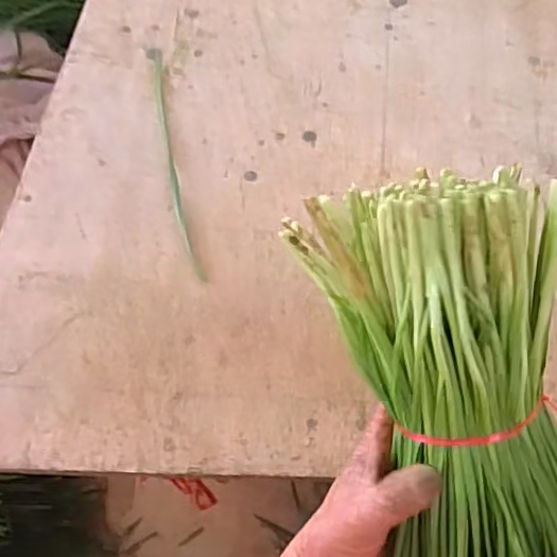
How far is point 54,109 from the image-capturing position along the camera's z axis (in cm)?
67.1

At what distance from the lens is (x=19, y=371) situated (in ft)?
1.74

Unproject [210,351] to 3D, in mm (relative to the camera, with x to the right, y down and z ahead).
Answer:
(-48, 58, 519)

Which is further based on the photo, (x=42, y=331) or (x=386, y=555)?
(x=42, y=331)

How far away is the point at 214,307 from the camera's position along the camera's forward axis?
541 mm

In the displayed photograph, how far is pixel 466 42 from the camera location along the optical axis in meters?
0.68

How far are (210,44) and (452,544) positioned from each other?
55.9cm

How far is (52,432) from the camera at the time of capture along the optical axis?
1.636 ft

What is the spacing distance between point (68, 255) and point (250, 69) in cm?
25.5

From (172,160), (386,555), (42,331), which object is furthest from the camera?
(172,160)

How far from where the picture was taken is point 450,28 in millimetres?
698

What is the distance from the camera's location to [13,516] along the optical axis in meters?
0.74

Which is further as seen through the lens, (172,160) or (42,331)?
(172,160)

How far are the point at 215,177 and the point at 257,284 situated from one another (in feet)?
0.39

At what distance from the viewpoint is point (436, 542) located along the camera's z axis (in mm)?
312

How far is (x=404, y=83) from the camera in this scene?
0.66m

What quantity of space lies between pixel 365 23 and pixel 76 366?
0.45 metres

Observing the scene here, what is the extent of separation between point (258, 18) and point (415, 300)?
1.690 feet

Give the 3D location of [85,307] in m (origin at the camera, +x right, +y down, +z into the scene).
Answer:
(-0.142, 0.026, 0.553)

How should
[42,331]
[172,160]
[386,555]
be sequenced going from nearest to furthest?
[386,555], [42,331], [172,160]

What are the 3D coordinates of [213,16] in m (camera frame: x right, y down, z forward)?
(-0.055, -0.258, 0.732)

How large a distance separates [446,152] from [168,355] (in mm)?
307
